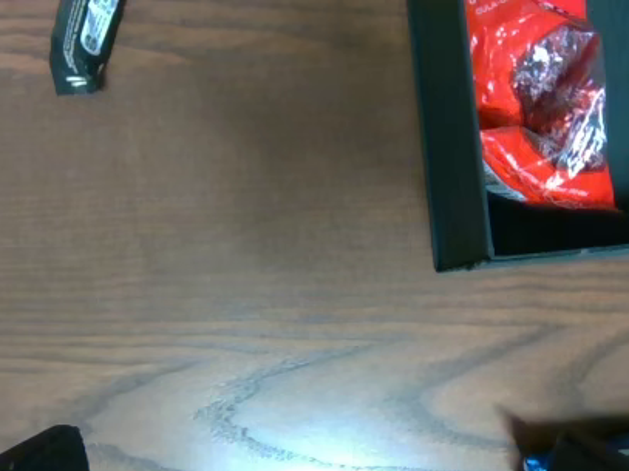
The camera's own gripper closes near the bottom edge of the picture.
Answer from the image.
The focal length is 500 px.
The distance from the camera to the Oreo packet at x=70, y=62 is 28.1 centimeters.
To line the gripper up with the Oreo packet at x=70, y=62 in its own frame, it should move 13.7 centimeters left and 5.8 centimeters up.
